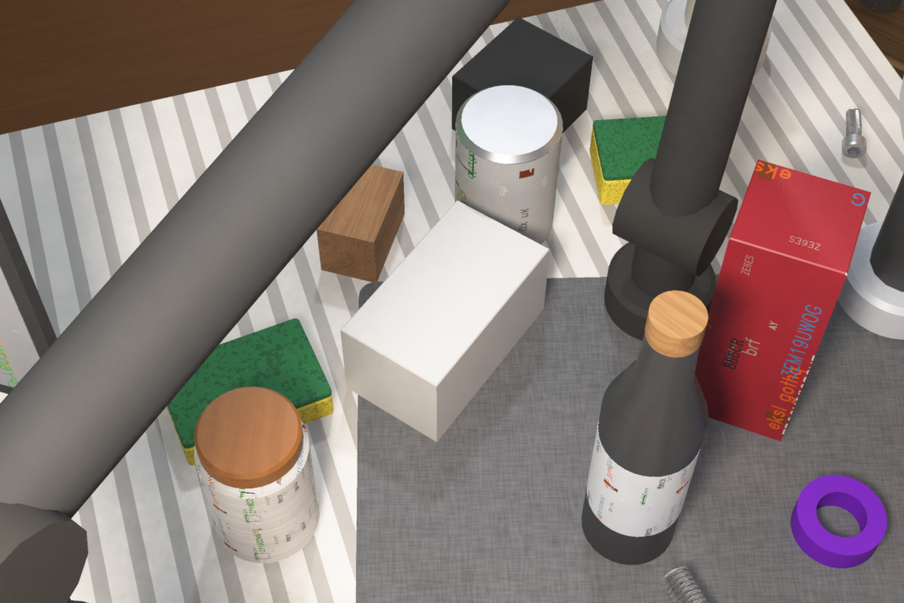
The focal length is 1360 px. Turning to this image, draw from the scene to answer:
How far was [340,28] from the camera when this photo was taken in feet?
1.631

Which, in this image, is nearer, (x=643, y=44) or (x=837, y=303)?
(x=837, y=303)

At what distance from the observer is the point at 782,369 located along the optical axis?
85.0cm

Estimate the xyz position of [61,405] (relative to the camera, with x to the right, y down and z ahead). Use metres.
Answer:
(-0.131, 0.035, 0.455)

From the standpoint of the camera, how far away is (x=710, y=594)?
2.779 feet

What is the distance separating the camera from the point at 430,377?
0.856m

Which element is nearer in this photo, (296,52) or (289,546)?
(289,546)

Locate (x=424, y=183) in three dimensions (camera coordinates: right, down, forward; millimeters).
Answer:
(-21, -91, 1045)

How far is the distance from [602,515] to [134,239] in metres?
0.416

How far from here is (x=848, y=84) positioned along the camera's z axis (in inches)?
43.72

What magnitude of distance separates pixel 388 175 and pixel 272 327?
0.145 metres

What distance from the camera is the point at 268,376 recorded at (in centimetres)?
90.6

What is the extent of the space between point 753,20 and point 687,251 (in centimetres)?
17.0

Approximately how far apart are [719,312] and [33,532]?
496mm

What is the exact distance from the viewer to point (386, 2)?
0.494 meters

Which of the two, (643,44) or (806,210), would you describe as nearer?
(806,210)

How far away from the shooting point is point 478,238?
0.923 metres

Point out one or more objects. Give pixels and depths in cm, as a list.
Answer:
- block (363, 226): 95.8 cm
- can (509, 157): 91.5 cm
